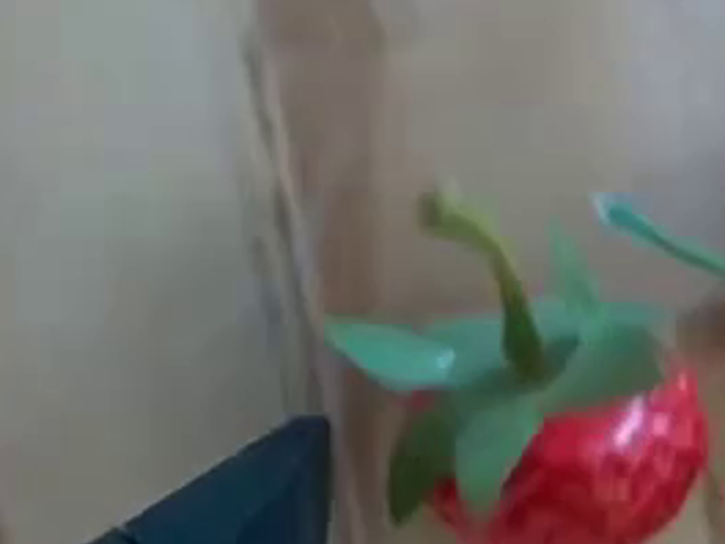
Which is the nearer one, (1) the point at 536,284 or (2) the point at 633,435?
(2) the point at 633,435

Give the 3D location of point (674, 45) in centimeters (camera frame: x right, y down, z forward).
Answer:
(3.9, -2.8, 10.8)

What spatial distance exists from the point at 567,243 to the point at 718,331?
23 mm

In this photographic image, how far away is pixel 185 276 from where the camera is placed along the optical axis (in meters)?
0.112

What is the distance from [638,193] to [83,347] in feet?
0.233

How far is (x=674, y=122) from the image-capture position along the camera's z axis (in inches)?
4.26

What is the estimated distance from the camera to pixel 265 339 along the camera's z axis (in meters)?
0.112

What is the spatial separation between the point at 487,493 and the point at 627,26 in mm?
61

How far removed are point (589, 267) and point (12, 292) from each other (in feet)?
0.231

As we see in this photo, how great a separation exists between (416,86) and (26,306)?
5.4 cm

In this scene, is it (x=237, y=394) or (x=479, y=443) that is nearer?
(x=479, y=443)

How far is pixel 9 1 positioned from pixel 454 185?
2.24 inches

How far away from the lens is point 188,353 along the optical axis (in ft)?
0.368

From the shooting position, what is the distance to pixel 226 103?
0.362 ft

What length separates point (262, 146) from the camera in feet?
0.363

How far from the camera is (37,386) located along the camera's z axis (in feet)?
0.371

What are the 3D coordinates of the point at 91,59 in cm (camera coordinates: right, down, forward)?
(-3.2, -2.5, 11.1)

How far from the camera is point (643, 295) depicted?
0.359 ft

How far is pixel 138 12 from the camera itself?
0.362ft

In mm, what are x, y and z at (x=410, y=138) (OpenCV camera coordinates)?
(6, -16, 110)
